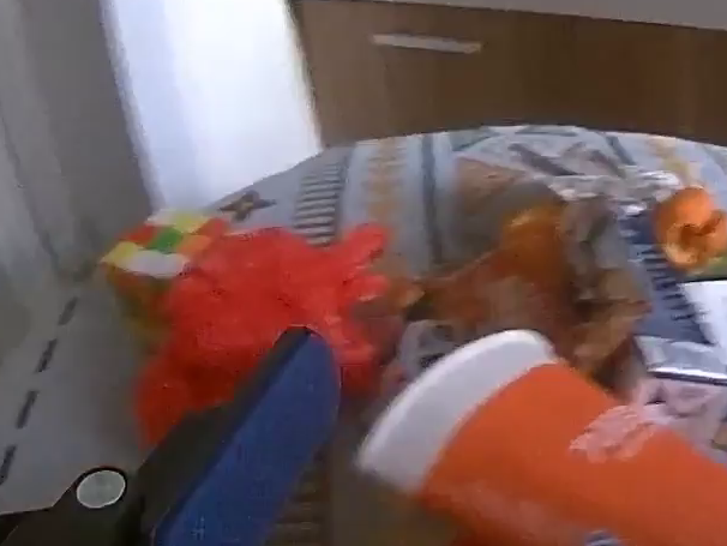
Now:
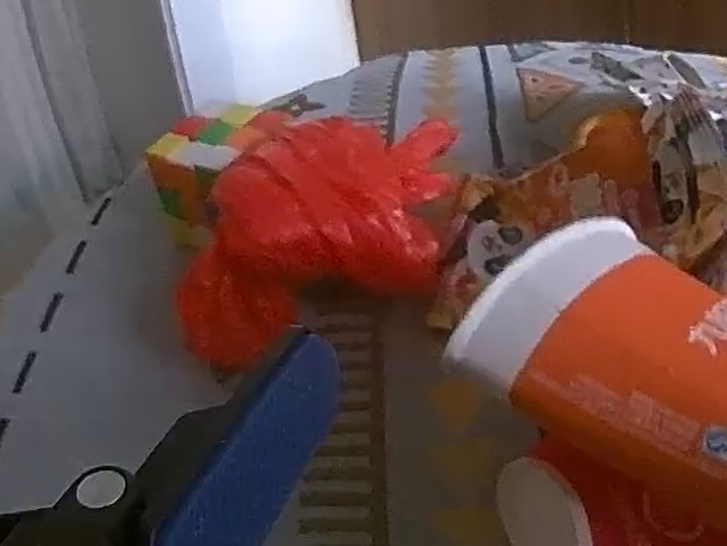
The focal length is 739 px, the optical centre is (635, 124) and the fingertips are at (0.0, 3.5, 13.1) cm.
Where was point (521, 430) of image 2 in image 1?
[441, 525]
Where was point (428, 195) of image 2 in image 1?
[366, 296]
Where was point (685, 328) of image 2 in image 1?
[570, 438]
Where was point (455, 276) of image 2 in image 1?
[389, 375]
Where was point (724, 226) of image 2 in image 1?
[626, 329]
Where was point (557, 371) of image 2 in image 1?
[455, 481]
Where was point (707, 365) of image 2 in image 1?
[591, 472]
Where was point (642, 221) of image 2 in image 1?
[557, 321]
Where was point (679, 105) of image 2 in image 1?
[593, 205]
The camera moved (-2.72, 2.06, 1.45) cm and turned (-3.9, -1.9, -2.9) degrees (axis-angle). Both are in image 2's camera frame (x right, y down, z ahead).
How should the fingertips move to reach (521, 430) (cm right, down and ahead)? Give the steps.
In image 1: (441, 525)
Lens distortion: too large to triangulate
Depth ≈ 24.2 cm
Right of the camera ≈ -4.0 cm
Down from the camera ≈ 10.7 cm
Offset = (right, down, depth) - fingertips = (-4.0, 10.7, 24.2) - (0.0, 3.5, 13.1) = (-4.0, 7.2, 11.1) cm
Between the fingers? no
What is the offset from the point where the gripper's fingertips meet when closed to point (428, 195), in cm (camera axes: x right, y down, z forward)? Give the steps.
In image 1: (366, 296)
Lens distortion: too large to triangulate
Depth ≈ 30.7 cm
Right of the camera ≈ -8.9 cm
Down from the camera ≈ 3.0 cm
Offset = (right, down, depth) - fingertips = (-8.9, 3.0, 30.7) - (0.0, 3.5, 13.1) = (-8.9, -0.5, 17.6) cm
Between the fingers? no
